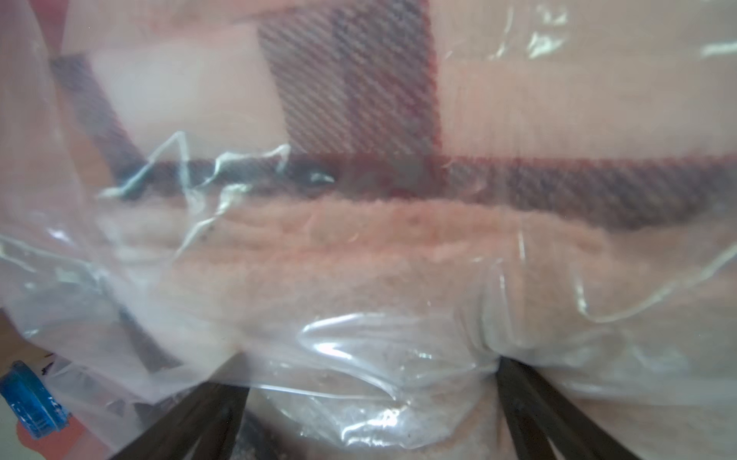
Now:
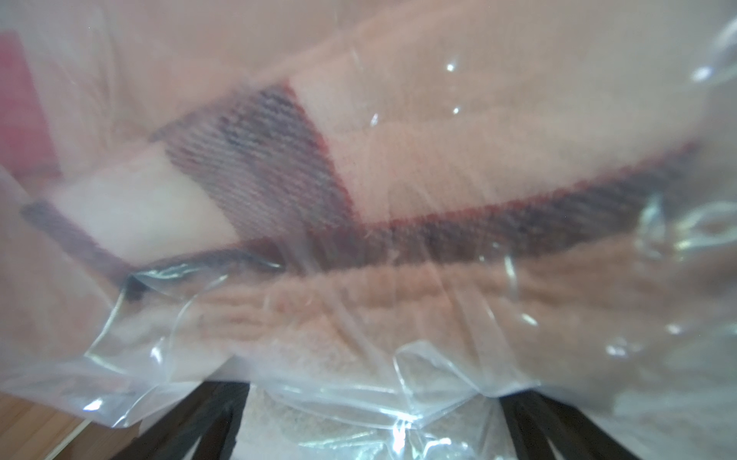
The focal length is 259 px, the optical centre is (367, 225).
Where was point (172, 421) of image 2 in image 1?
on the gripper
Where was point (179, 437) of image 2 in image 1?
on the gripper
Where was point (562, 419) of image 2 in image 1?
on the gripper
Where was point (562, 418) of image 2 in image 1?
on the gripper
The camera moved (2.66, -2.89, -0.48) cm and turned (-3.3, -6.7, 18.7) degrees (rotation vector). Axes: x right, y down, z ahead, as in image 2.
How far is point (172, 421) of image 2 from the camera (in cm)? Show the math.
Match in image 1: it moves with the camera, so can't triangulate
Depth ~ 6.5 cm
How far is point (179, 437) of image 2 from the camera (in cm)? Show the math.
Match in image 1: it moves with the camera, so can't triangulate
Depth ~ 6.3 cm
